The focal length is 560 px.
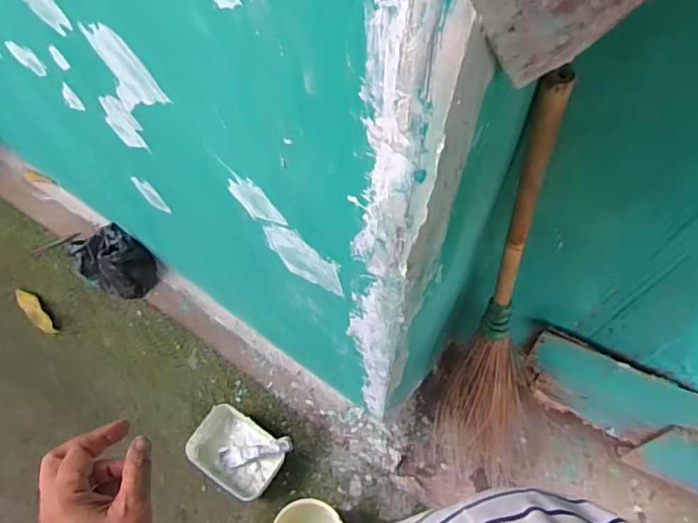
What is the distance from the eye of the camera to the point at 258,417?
4.571 feet

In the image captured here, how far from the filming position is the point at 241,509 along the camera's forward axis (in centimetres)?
132.9

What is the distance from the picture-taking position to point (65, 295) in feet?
5.163

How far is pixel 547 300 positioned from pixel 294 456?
720mm

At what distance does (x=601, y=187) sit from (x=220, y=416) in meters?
1.012

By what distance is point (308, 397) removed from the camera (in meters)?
1.421

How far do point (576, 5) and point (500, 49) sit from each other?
47mm

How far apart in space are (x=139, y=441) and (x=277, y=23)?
13.45 inches

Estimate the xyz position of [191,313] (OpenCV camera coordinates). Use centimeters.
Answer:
(-42.9, 14.2, 153.4)

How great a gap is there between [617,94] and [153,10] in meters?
0.473

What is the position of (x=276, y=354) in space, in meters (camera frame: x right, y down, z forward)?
(-0.191, 0.246, 1.484)

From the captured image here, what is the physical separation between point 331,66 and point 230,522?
1.228 metres

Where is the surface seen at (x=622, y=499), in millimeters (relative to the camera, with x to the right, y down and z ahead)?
(656, 571, 1350)

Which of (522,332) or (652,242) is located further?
(522,332)

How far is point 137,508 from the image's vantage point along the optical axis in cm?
40.9

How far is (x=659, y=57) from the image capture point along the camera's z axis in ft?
1.795

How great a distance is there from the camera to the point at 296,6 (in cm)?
37.7

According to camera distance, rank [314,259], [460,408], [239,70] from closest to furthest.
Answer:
[239,70], [314,259], [460,408]

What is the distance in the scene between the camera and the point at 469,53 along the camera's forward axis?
12.38 inches

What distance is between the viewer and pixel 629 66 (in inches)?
22.36

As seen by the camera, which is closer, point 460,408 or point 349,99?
point 349,99

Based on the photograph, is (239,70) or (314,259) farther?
(314,259)

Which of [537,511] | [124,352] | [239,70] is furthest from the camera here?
[124,352]
